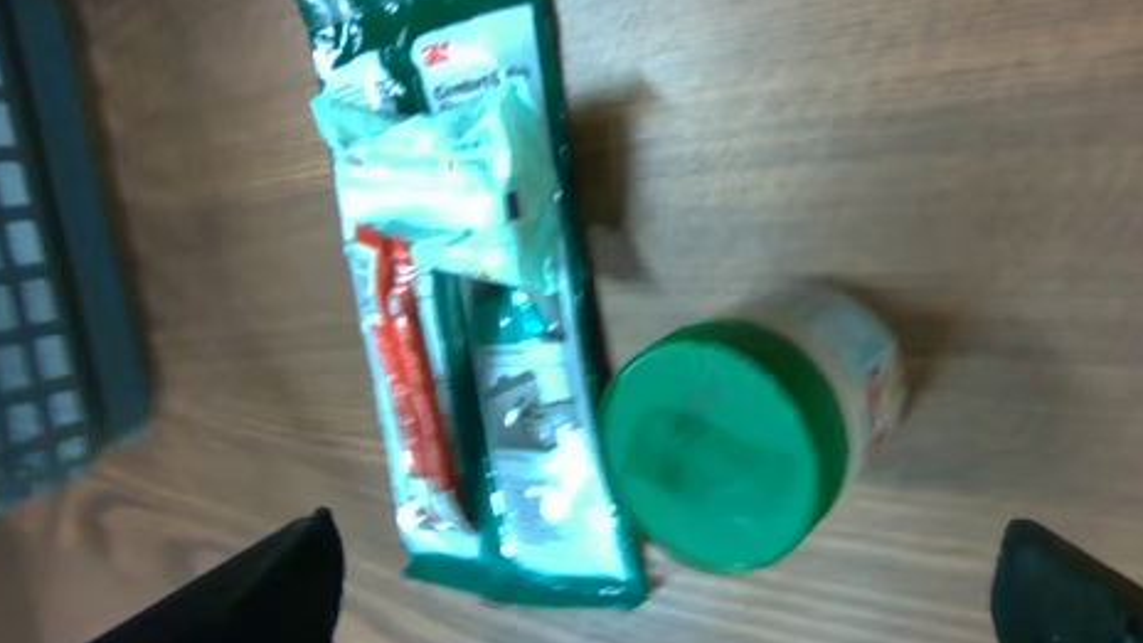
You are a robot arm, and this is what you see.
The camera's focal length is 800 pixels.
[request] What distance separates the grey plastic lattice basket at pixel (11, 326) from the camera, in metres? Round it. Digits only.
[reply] 0.47
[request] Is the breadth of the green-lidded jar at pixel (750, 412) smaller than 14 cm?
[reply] Yes.
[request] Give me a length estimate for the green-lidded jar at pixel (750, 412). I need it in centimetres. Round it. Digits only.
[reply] 9
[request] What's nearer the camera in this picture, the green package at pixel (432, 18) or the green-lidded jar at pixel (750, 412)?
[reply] green-lidded jar
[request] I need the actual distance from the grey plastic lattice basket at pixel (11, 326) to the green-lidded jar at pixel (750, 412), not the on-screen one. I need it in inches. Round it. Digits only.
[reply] 19
